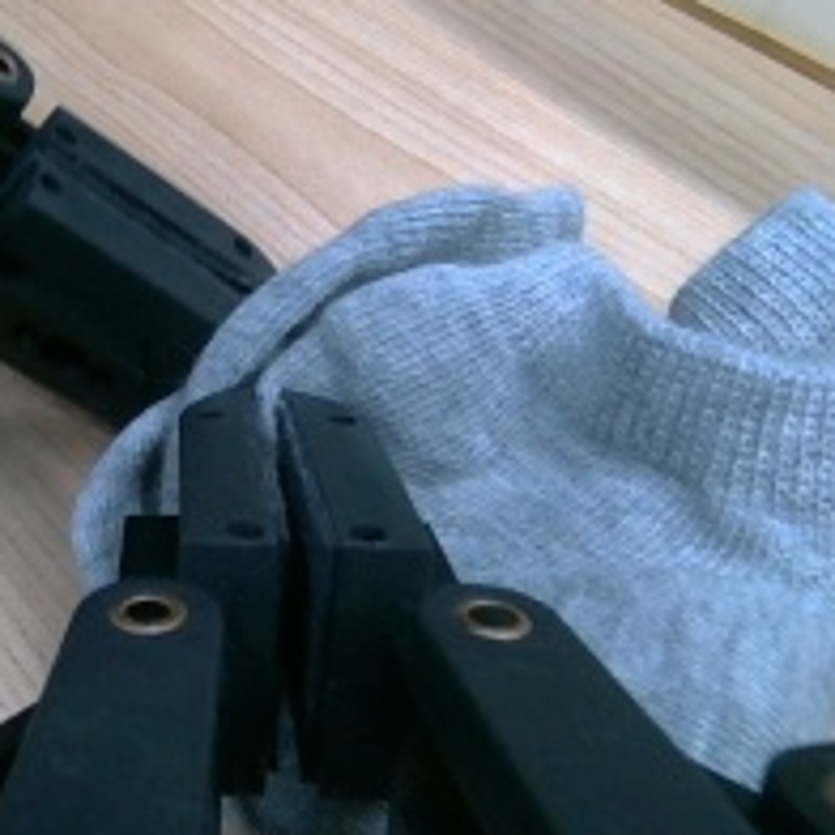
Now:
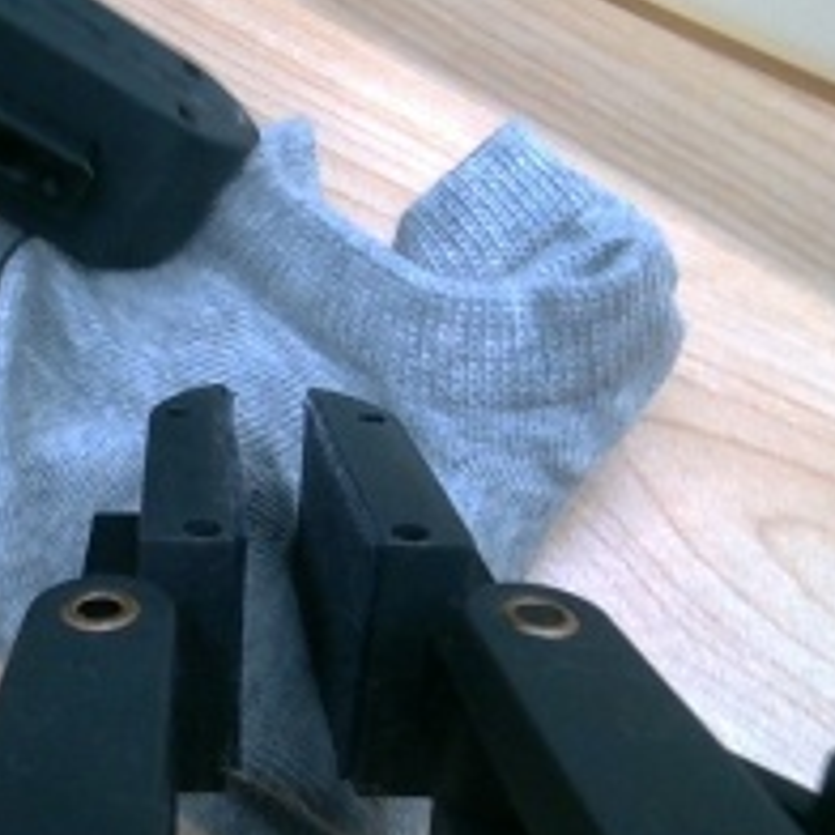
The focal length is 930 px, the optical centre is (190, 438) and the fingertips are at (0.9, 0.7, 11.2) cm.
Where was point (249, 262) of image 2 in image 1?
[506, 367]
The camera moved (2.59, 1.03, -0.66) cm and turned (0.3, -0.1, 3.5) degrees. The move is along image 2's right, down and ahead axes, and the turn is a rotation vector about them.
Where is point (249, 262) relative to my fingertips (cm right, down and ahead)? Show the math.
Same point in image 1: (506, 367)
Lens distortion: small
With the camera's turn undone = (506, 367) rotated by (-0.3, 0.1, -3.5) degrees = (503, 353)
Parallax in x = 503 - 249 = 254 px
Pixels from centre = 503 - 190 = 313 px
Depth = (focal length · move right - pixels from centre · move ahead) / parallax = (930 · 2.59 - 313 · (-0.66)) / 254 = (2408.7 - (-206.58)) / 254 = 2615.28 / 254 = 10.3 cm
Right of the camera = (x - centre x) · depth / focal length = (249 - 190) · 10.3 / 930 = 0.7 cm
Down from the camera = (y - centre y) · depth / focal length = (262 - 438) · 10.3 / 930 = -1.9 cm
From the fingertips = (right, down, depth) - fingertips = (0.7, -1.9, 10.3) - (0.9, 0.7, 11.2) = (-0.2, -2.6, -0.9) cm
Between the fingers? no
